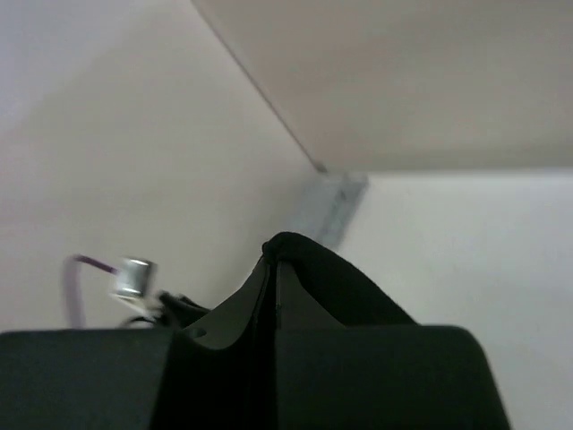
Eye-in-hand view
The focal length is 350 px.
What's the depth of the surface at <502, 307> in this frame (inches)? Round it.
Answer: 17
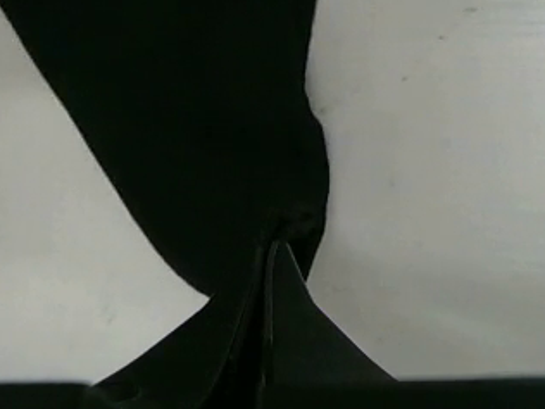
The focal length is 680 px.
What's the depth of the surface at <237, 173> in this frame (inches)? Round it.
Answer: 9
